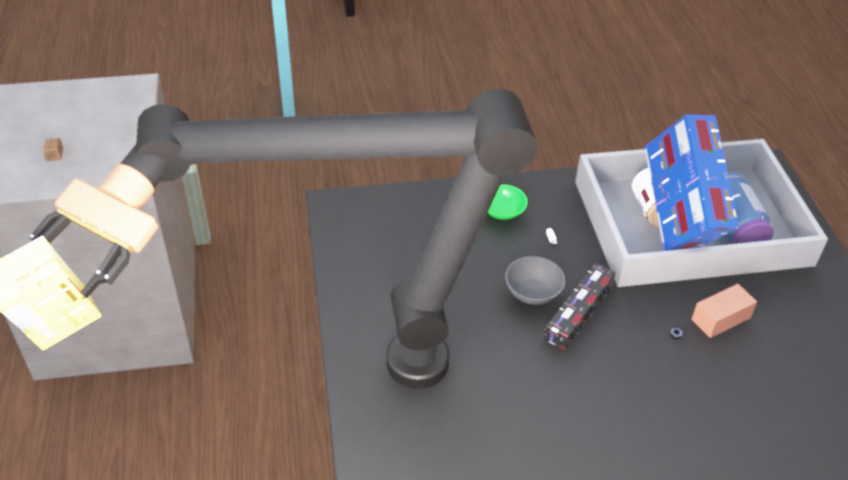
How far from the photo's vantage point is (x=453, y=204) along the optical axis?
54.22 inches

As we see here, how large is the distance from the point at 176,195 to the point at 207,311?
1.283 ft

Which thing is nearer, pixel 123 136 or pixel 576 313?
pixel 576 313

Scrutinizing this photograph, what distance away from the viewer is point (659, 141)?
1822mm

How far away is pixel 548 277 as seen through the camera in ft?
5.882

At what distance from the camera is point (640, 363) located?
5.480 ft

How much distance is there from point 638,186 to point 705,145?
211 mm

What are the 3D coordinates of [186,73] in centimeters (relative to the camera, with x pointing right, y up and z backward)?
(-95.1, 66.7, -380.3)

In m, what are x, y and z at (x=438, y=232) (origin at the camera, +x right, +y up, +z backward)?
(0.022, 0.011, -1.419)

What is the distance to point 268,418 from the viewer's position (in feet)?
8.735

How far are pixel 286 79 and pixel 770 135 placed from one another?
6.027 feet

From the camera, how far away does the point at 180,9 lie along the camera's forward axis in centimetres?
413.2

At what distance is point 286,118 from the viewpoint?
1.397 m

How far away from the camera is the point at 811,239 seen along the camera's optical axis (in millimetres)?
1792

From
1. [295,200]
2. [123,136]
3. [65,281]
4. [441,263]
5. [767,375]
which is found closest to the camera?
[65,281]

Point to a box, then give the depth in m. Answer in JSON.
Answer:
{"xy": [43, 294], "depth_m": 1.307}

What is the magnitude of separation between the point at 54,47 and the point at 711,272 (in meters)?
3.068

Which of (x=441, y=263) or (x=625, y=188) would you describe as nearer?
(x=441, y=263)
